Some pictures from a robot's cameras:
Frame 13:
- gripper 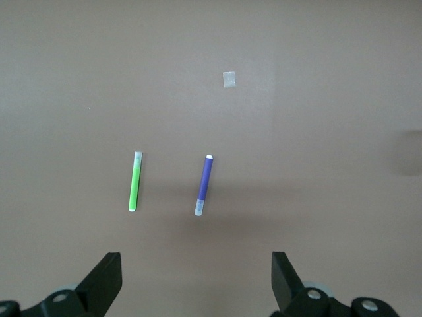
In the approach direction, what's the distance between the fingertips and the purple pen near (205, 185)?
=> 37.8 cm
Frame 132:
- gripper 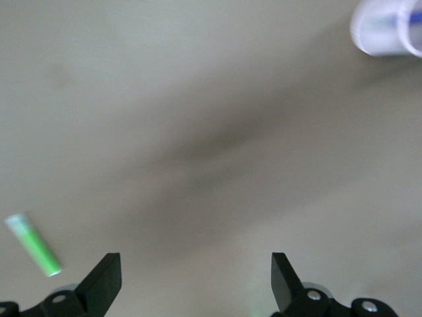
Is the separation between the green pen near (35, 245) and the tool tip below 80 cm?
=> Yes
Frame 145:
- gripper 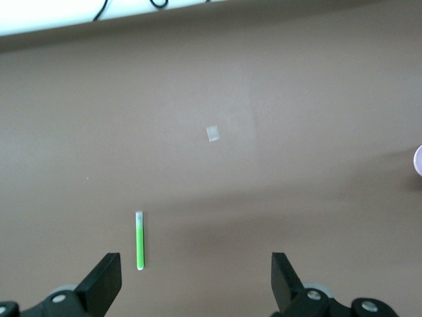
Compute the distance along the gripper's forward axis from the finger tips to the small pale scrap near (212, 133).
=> 41.0 cm
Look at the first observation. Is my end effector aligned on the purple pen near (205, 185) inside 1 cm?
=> No
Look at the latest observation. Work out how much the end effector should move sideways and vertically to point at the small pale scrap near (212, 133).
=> 0.9 cm to the right, 8.7 cm up
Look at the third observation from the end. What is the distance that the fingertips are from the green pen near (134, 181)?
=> 41.8 cm
